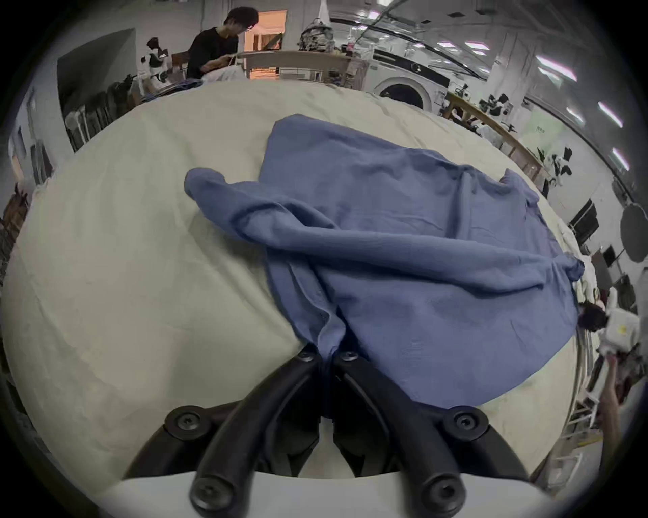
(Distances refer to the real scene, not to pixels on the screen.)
Q: For the log: distance between the point at (313, 189) and the point at (197, 347)? A rough figure will do.
A: It's about 6 inches.
Q: Estimate the distance that separates the point at (392, 156) and the point at (486, 276). A rough figure will do.
A: Around 8 inches.
Q: What distance separates the point at (468, 270) from the camera? A rough figure will do.
A: The point at (468, 270) sits about 6 inches away.
Q: Need depth of the point at (486, 276) from the camera. A rough figure will do.
A: Depth: 6 inches.
